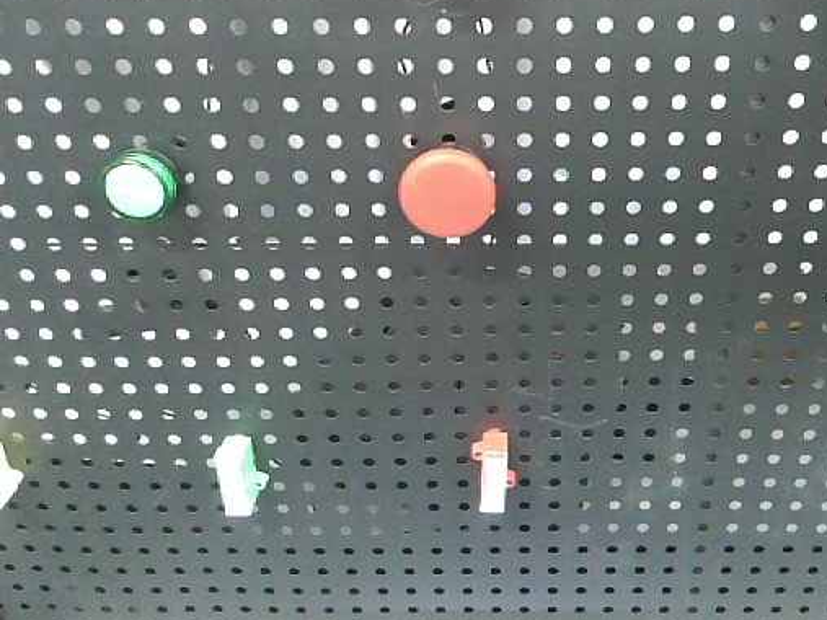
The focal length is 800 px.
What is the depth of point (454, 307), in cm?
37.0
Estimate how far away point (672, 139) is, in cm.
33.3
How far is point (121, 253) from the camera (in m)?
0.358
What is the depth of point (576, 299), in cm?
36.8
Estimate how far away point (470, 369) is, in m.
0.385
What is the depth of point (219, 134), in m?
0.331
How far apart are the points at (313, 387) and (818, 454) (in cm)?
25.6
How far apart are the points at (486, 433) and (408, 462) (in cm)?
4.4
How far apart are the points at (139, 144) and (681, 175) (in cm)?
22.8
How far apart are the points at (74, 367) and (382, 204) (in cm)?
17.6
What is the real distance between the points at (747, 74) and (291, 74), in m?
0.183
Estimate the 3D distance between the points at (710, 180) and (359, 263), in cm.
15.8
